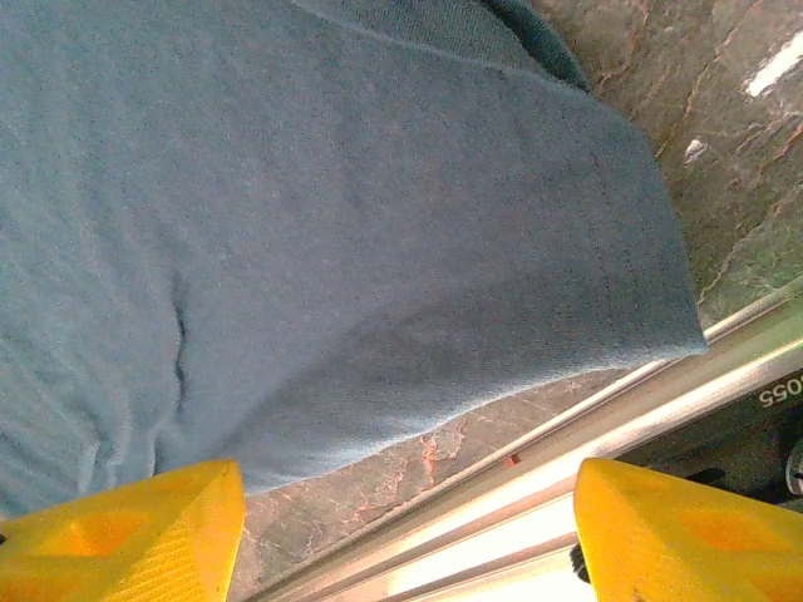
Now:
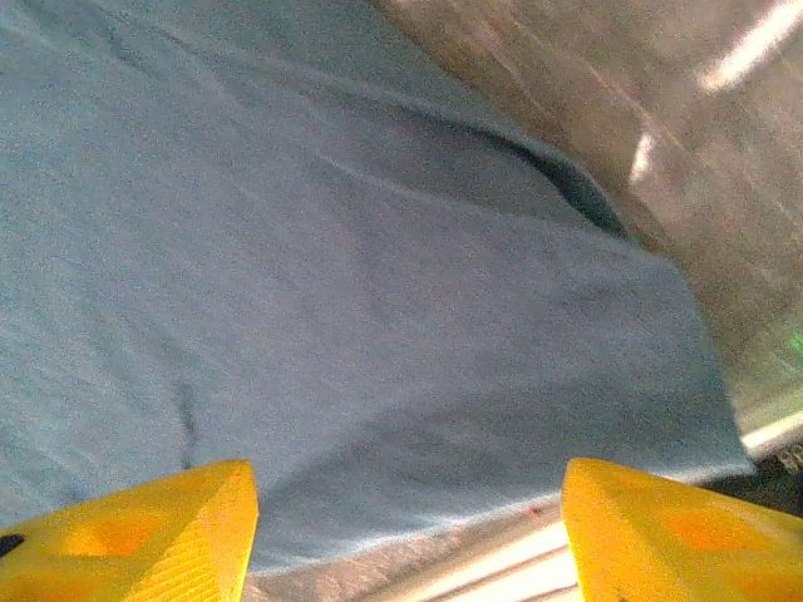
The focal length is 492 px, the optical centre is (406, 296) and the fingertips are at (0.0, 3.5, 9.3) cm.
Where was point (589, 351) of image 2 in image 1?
[556, 236]
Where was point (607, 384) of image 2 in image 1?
[574, 272]
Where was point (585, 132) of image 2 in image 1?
out of view
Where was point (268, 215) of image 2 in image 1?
[252, 84]
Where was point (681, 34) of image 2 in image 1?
out of view
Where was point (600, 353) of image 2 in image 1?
[566, 237]
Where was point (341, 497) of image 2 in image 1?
[319, 409]
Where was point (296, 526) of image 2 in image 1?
[277, 441]
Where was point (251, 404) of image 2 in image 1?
[240, 305]
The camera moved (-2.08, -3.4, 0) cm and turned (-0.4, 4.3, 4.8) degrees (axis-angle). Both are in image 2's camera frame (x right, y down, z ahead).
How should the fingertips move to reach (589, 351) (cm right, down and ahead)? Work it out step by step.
Match in image 1: (556, 236)
Lens distortion: small
Without the rotation = (556, 236) rotated by (0.4, -4.3, -4.8) degrees = (511, 223)
Parallax in y = 223 − 351 = -128 px
Pixels from centre = 223 − 296 = -73 px
Depth = (focal length × move down − pixels from centre × move ahead) ÷ parallax = (492 × (-3.4) − (-73) × 0) ÷ (-128) = (-1672.8 − 0) ÷ (-128) = -1672.8 ÷ (-128) = 13.1 cm
Right of the camera = (x − centre x) × depth ÷ focal length = (589 − 406) × 13.1 ÷ 492 = 4.9 cm
Down from the camera = (y − centre y) × depth ÷ focal length = (351 − 296) × 13.1 ÷ 492 = 1.5 cm
Offset = (right, down, depth) − fingertips = (4.9, 1.5, 13.1) − (0.0, 3.5, 9.3) = (4.9, -2.0, 3.8) cm
Between the fingers? no
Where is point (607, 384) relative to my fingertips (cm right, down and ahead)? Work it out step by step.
Match in image 1: (574, 272)
Lens distortion: small
Without the rotation = (574, 272) rotated by (0.4, -4.3, -4.8) degrees = (531, 257)
Parallax in y = 257 − 384 = -127 px
Pixels from centre = 257 − 296 = -39 px
Depth = (focal length × move down − pixels from centre × move ahead) ÷ parallax = (492 × (-3.4) − (-39) × 0) ÷ (-127) = (-1672.8 − 0) ÷ (-127) = -1672.8 ÷ (-127) = 13.2 cm
Right of the camera = (x − centre x) × depth ÷ focal length = (607 − 406) × 13.2 ÷ 492 = 5.4 cm
Down from the camera = (y − centre y) × depth ÷ focal length = (384 − 296) × 13.2 ÷ 492 = 2.4 cm
Offset = (right, down, depth) − fingertips = (5.4, 2.4, 13.2) − (0.0, 3.5, 9.3) = (5.4, -1.1, 3.9) cm
Between the fingers? no
